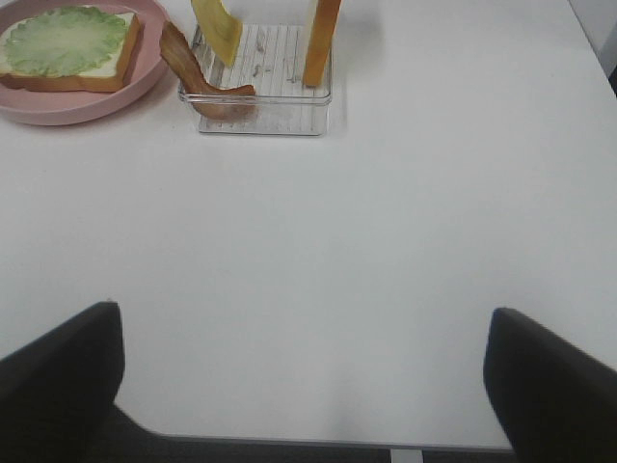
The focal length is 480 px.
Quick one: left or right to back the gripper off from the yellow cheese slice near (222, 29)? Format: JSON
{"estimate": "right"}
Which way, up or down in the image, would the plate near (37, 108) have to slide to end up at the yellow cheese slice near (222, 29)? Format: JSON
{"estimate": "up"}
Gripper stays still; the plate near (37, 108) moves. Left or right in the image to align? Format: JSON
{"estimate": "right"}
